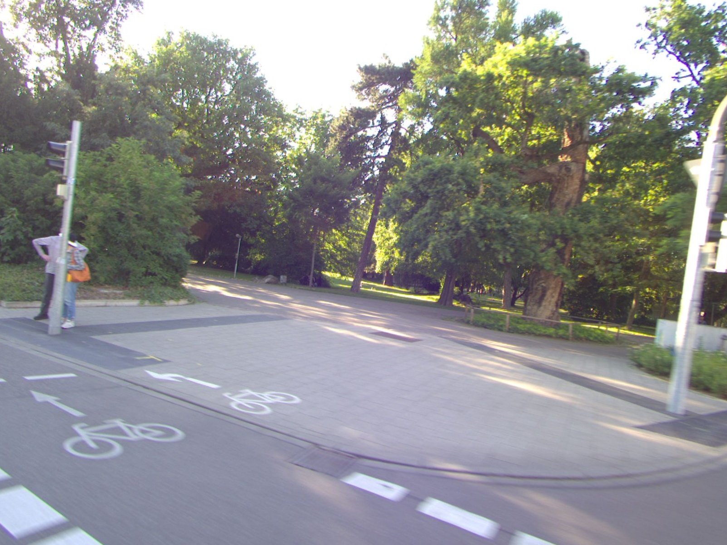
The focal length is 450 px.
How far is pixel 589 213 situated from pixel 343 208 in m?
15.9

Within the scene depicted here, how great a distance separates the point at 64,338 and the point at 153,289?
17.5 ft

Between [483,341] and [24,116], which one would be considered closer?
[483,341]

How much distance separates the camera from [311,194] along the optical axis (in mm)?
29400

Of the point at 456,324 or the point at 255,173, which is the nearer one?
the point at 456,324

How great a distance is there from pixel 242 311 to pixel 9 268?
19.1 feet

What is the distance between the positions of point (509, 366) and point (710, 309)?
4211 cm

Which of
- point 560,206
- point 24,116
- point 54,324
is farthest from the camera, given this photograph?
point 560,206

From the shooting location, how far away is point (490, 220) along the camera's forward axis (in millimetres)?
15986

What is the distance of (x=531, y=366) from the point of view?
9.76m

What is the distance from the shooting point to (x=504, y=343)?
1380cm

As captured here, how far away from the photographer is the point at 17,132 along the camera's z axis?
15577mm

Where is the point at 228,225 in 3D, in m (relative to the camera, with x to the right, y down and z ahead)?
(-13.12, -4.39, 43.92)

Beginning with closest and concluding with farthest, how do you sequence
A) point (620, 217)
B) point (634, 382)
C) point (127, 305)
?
point (634, 382) → point (127, 305) → point (620, 217)

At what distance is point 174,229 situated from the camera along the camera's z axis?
13.7 meters

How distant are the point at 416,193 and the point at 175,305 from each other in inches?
429

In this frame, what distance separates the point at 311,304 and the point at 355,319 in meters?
4.64

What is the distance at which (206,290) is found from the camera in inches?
780

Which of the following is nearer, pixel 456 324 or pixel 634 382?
pixel 634 382

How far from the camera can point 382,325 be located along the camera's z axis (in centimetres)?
1412

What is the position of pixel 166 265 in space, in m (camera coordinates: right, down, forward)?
(-6.07, -0.22, 13.90)

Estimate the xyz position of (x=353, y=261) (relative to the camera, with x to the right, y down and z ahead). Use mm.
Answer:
(-1058, -1154, 50227)

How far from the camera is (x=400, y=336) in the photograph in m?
12.3
